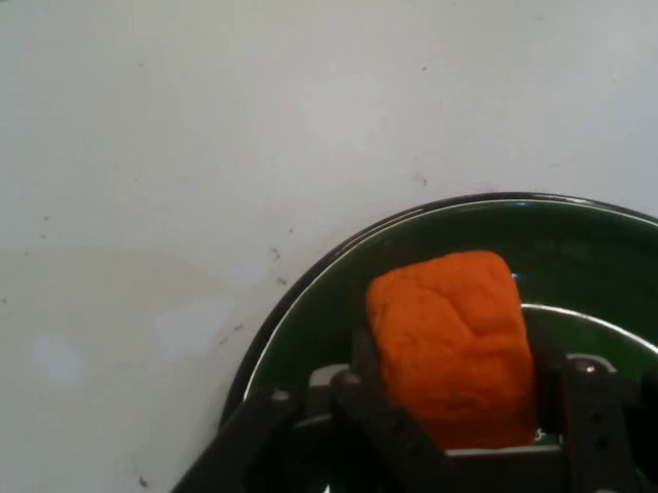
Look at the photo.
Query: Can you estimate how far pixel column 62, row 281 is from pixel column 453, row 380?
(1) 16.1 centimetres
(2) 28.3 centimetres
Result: (1)
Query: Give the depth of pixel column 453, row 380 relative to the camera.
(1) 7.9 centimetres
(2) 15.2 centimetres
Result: (2)
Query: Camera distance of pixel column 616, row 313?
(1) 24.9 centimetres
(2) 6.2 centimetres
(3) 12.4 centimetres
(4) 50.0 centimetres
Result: (1)
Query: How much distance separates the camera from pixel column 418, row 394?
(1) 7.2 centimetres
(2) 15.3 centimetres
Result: (2)
